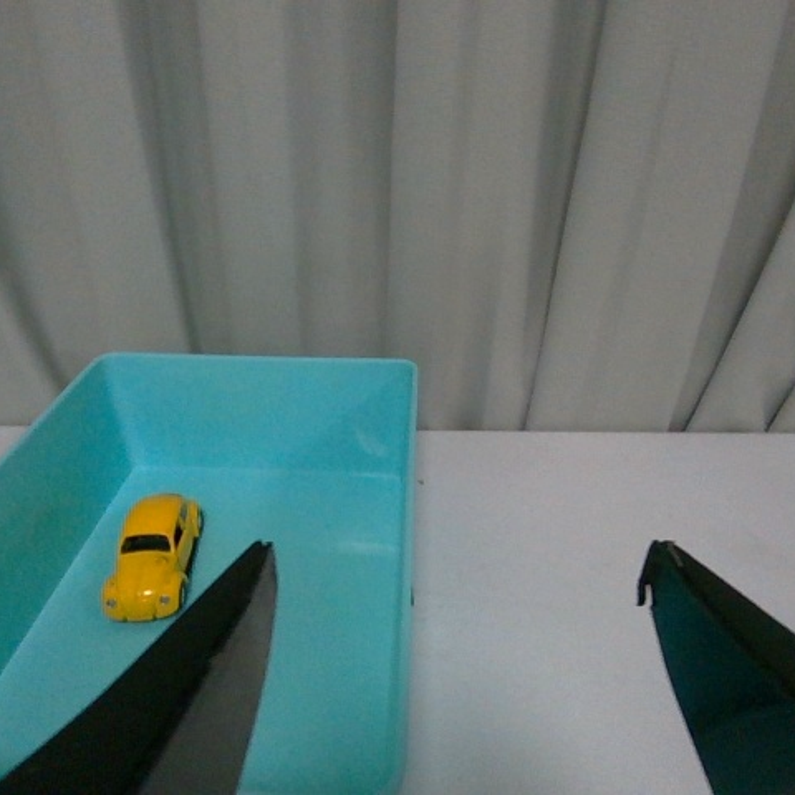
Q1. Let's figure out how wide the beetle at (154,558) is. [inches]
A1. Best guess: 1.7 in.

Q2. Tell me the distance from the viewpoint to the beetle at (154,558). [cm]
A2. I'd estimate 40.2 cm.

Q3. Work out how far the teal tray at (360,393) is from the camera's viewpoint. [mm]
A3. Looks like 494 mm.

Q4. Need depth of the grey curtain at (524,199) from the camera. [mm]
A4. Approximately 470 mm.

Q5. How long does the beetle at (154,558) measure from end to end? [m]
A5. around 0.087 m

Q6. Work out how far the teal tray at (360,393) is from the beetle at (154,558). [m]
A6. 0.184 m

